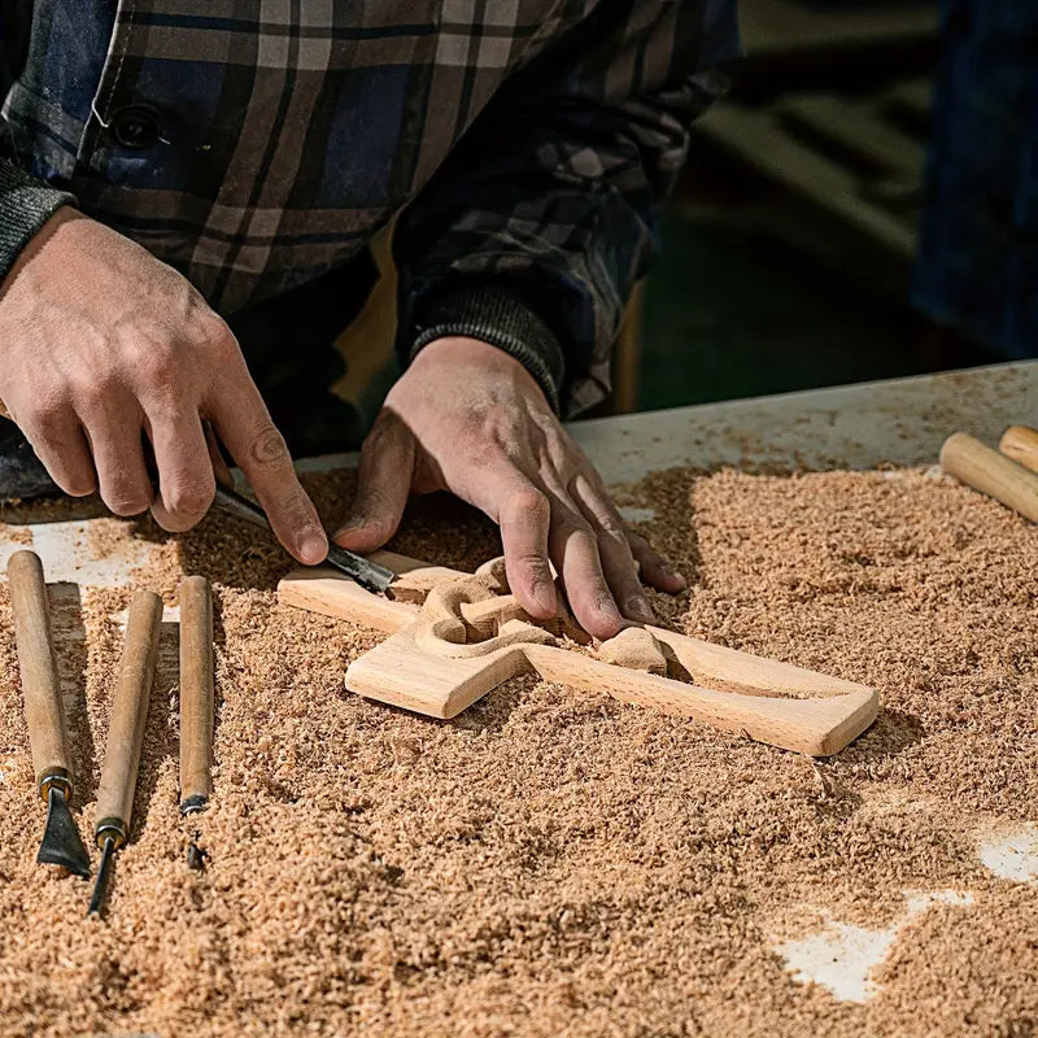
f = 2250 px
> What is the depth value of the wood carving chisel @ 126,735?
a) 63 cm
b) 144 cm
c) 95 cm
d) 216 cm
c) 95 cm
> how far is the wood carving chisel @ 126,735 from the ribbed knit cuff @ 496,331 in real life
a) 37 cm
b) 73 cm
a) 37 cm
